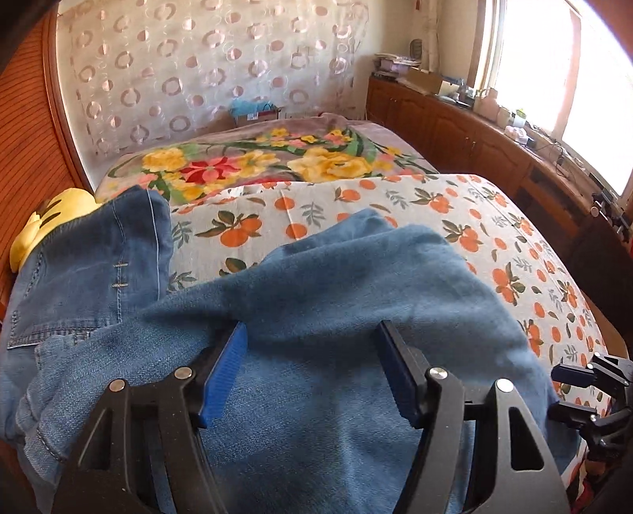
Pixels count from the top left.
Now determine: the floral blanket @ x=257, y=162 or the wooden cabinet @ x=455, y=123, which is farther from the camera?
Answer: wooden cabinet
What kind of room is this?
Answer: A bedroom
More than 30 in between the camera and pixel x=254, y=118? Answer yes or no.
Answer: yes
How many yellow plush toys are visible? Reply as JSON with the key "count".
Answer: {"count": 1}
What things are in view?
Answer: A denim garment, black grippers with some blue tips, a bed with floral and orange-print bedding, a yellow plush toy, wooden cabinets with small items on top, a patterned curtain and a window.
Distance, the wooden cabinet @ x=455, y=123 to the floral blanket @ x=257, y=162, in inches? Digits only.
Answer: 47.7
